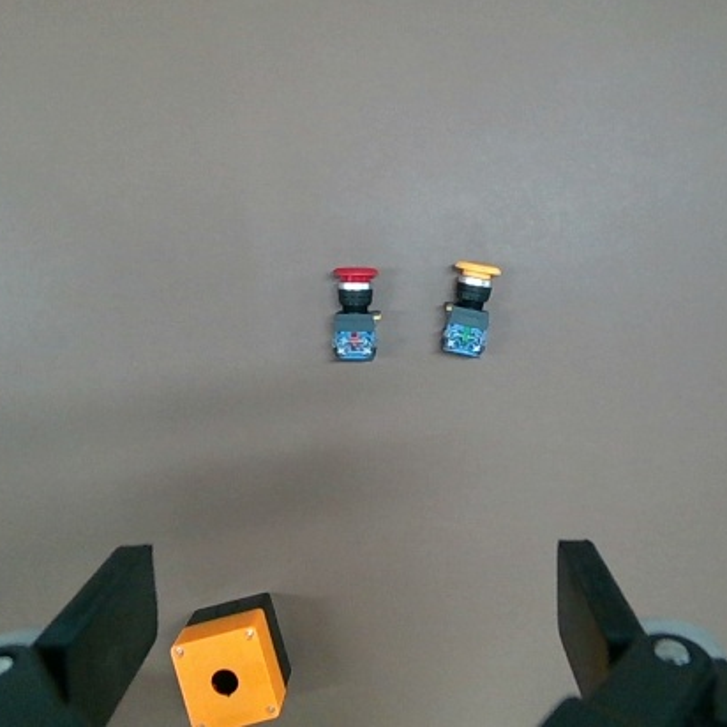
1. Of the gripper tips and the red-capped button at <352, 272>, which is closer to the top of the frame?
The red-capped button at <352, 272>
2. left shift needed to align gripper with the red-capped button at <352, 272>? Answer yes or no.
Yes
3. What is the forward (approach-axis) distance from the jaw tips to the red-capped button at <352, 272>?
~41.5 cm
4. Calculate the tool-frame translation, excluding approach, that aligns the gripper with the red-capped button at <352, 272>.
Left by 2.6 cm, up by 4.0 cm
